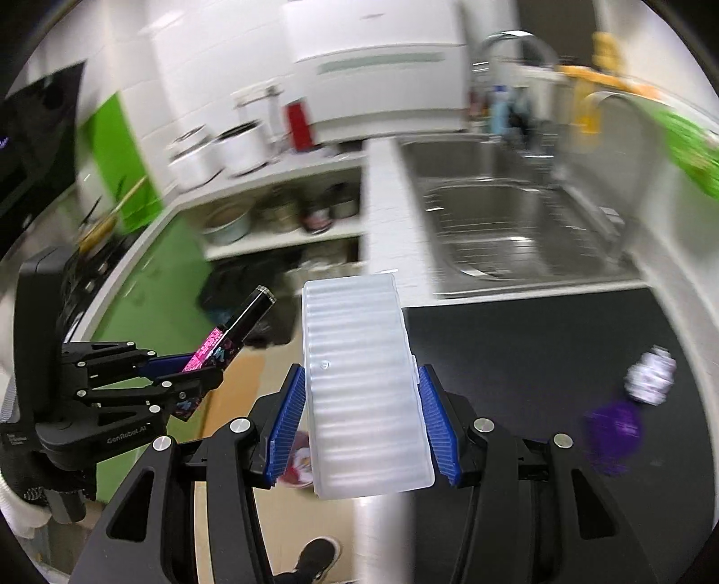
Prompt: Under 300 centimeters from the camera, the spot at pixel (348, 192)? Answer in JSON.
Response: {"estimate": true}

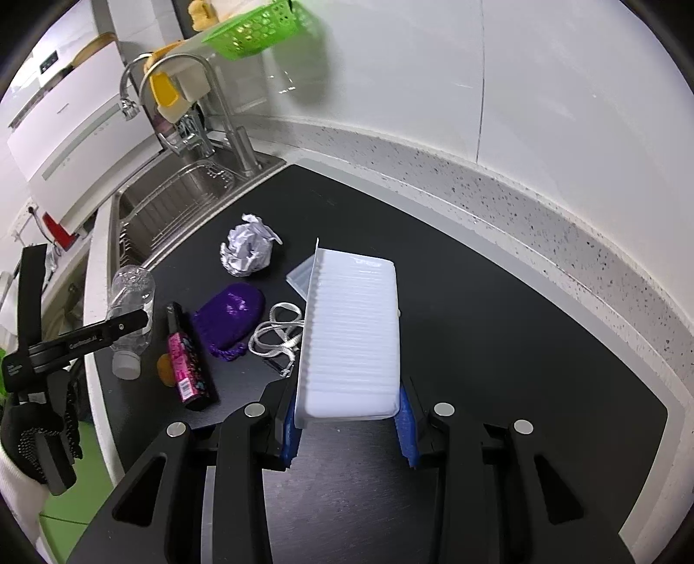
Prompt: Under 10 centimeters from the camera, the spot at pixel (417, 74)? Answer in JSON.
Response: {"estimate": false}

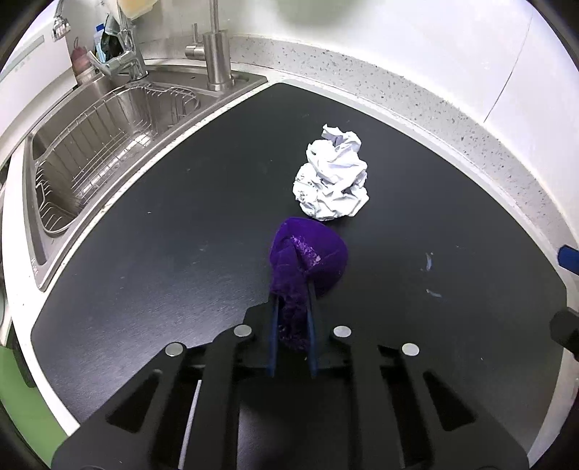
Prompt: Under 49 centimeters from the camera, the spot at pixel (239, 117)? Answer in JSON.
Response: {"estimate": true}

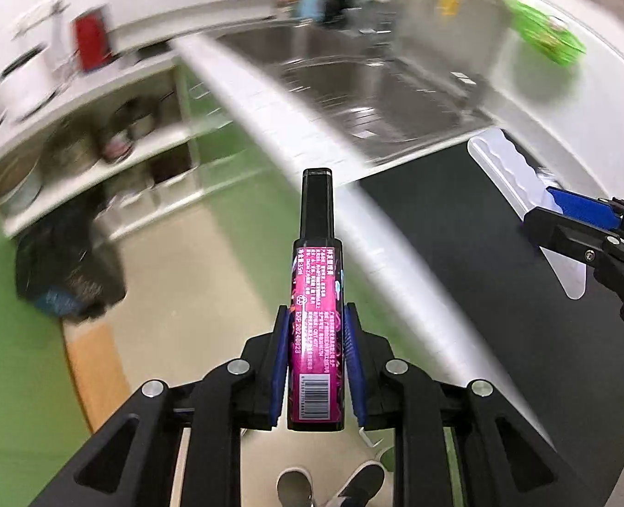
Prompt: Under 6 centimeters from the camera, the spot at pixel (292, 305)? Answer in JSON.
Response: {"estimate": false}

